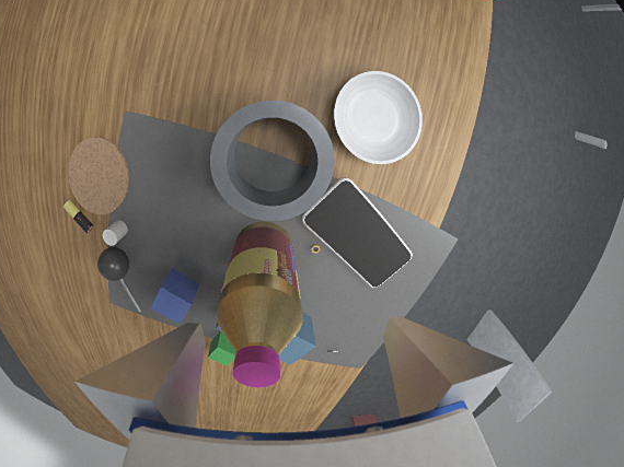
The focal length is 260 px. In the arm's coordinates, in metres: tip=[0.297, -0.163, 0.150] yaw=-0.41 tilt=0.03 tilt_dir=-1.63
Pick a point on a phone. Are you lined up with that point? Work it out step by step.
Phone: pixel (357, 232)
Where the gripper would land: (284, 217)
Error right in the picture ≈ 0.082 m
Error up in the picture ≈ -0.034 m
Picture right, in the arm's axes = (cos(yaw), sin(yaw)) = (cos(-0.41), sin(-0.41)) = (0.917, -0.399)
Picture up, in the arm's axes = (-sin(yaw), cos(yaw)) = (0.399, 0.917)
Move = error right × picture right + error up × picture up = 0.082 × (0.917, -0.399) + (-0.034) × (0.399, 0.917) = (0.062, -0.064) m
Target = tip + move = (0.297, -0.163) + (0.062, -0.064) = (0.359, -0.227) m
Distance to move = √(0.062² + (-0.064)²) = 0.089 m
Lined up (within 0.02 m)? 0.089 ≥ 0.02, so no
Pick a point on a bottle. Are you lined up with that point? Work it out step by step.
Bottle: pixel (260, 302)
Where the gripper would land: (284, 217)
Error right in the picture ≈ -0.020 m
Error up in the picture ≈ -0.029 m
Picture right, in the arm's axes = (cos(yaw), sin(yaw)) = (cos(-0.41), sin(-0.41)) = (0.917, -0.399)
Picture up, in the arm's axes = (-sin(yaw), cos(yaw)) = (0.399, 0.917)
Move = error right × picture right + error up × picture up = -0.020 × (0.917, -0.399) + (-0.029) × (0.399, 0.917) = (-0.030, -0.019) m
Target = tip + move = (0.297, -0.163) + (-0.030, -0.019) = (0.267, -0.182) m
Distance to move = √((-0.030)² + (-0.019)²) = 0.036 m
Lined up (within 0.02 m)? 0.036 ≥ 0.02, so no
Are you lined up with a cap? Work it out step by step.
Cap: pixel (115, 233)
Where the gripper would land: (284, 217)
Error right in the picture ≈ -0.192 m
Error up in the picture ≈ -0.020 m
Picture right, in the arm's axes = (cos(yaw), sin(yaw)) = (cos(-0.41), sin(-0.41)) = (0.917, -0.399)
Picture up, in the arm's axes = (-sin(yaw), cos(yaw)) = (0.399, 0.917)
Move = error right × picture right + error up × picture up = -0.192 × (0.917, -0.399) + (-0.020) × (0.399, 0.917) = (-0.184, 0.058) m
Target = tip + move = (0.297, -0.163) + (-0.184, 0.058) = (0.113, -0.105) m
Distance to move = √((-0.184)² + 0.058²) = 0.193 m
Lined up (within 0.02 m)? 0.193 ≥ 0.02, so no
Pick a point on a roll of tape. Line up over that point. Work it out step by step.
Roll of tape: pixel (265, 199)
Where the gripper would land: (284, 217)
Error right in the picture ≈ -0.018 m
Error up in the picture ≈ 0.011 m
Picture right, in the arm's axes = (cos(yaw), sin(yaw)) = (cos(-0.41), sin(-0.41)) = (0.917, -0.399)
Picture up, in the arm's axes = (-sin(yaw), cos(yaw)) = (0.399, 0.917)
Move = error right × picture right + error up × picture up = -0.018 × (0.917, -0.399) + 0.011 × (0.399, 0.917) = (-0.012, 0.017) m
Target = tip + move = (0.297, -0.163) + (-0.012, 0.017) = (0.285, -0.146) m
Distance to move = √((-0.012)² + 0.017²) = 0.021 m
Lined up before moving (within 0.02 m)? 0.021 ≥ 0.02, so no
